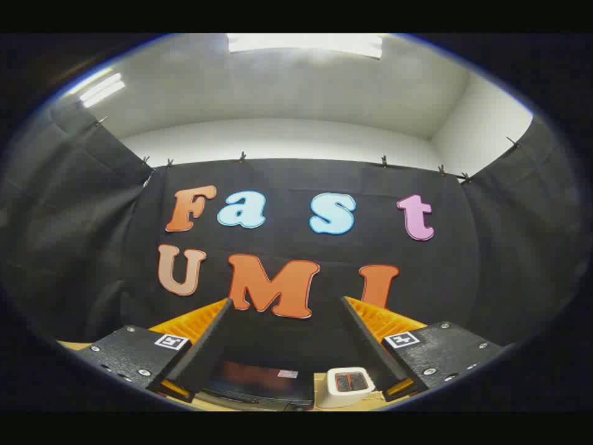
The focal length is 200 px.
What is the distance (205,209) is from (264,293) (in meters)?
0.547

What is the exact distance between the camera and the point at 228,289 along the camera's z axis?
76.1 cm

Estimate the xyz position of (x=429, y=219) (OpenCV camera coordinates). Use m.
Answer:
(0.656, -0.027, 0.842)

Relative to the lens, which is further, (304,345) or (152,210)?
(152,210)

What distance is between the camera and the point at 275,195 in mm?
919

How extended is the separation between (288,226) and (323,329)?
505mm

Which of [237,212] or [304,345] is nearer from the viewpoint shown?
[304,345]

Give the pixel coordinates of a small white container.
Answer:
(346, 386)

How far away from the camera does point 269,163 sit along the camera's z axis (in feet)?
3.274

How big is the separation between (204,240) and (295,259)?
17.18 inches

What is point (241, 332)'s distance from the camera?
0.677 m

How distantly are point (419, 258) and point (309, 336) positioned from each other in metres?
0.608

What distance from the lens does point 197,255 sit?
2.754ft

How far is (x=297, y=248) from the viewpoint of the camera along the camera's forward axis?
0.812m

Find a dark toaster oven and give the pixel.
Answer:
(259, 384)

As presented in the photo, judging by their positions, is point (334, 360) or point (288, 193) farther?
point (288, 193)

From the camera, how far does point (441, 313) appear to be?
669mm

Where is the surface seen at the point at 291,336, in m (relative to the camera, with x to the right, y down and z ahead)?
(-0.014, 0.506, 0.668)

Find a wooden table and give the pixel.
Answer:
[320,406]

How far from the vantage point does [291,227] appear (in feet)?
2.788
